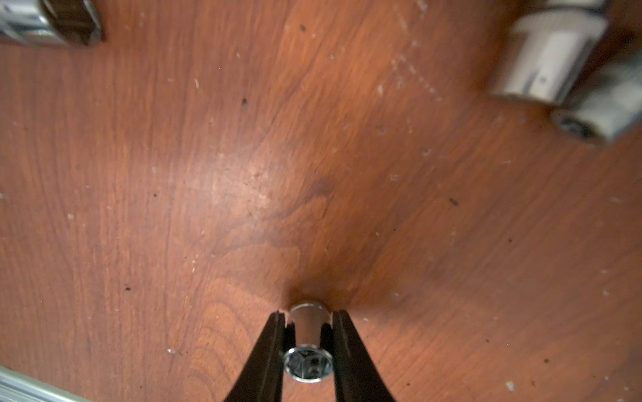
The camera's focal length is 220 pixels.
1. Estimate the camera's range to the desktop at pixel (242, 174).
about 8.1 cm
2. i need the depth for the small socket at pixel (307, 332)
about 8.6 cm
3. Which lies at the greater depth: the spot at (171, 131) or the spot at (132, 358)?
the spot at (132, 358)
